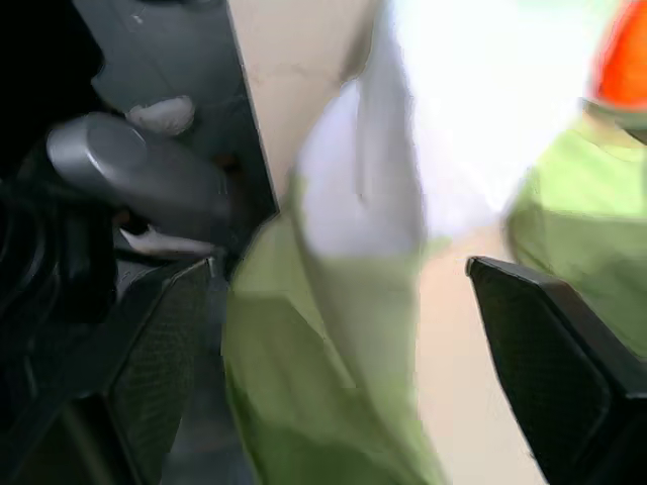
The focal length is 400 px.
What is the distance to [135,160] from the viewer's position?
16.08 inches

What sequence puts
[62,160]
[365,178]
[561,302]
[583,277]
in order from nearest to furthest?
1. [561,302]
2. [365,178]
3. [583,277]
4. [62,160]

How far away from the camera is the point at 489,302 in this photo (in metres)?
0.096

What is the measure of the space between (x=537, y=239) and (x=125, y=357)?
0.183 metres

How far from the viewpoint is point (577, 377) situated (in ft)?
0.210

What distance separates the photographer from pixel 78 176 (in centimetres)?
37.3

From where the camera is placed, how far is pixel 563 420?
6.7 cm

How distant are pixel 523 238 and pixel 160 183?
36.9 cm

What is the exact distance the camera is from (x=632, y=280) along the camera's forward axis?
0.173m

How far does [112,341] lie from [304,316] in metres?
0.101

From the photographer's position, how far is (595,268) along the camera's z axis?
18.0 cm

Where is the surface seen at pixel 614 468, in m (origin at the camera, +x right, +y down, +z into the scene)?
(0.045, 0.034, 0.060)

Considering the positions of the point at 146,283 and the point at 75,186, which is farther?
the point at 75,186

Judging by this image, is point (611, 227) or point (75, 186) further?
point (75, 186)

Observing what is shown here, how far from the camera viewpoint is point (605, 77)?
204 mm

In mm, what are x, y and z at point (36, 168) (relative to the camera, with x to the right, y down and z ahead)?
(-260, -68, 365)

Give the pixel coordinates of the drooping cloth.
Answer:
(344,304)

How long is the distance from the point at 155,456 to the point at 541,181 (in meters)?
0.197
